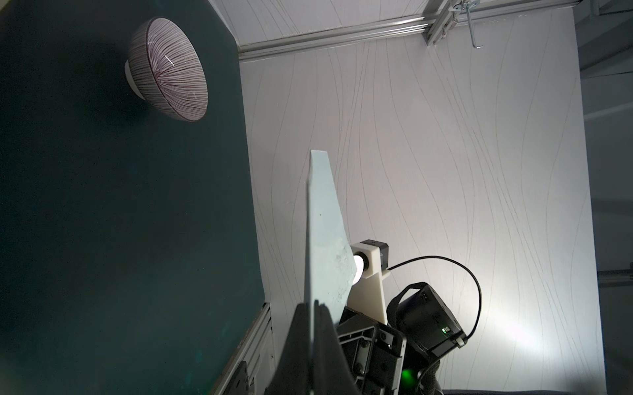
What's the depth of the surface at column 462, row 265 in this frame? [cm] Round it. About 63cm.
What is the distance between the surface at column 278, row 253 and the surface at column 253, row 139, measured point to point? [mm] About 342mm.
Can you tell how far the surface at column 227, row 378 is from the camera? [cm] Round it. About 41cm.
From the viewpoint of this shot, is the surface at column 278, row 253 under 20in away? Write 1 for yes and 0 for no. 0
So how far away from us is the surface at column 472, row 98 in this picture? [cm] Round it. About 64cm.
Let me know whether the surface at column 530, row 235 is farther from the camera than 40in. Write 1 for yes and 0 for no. 0
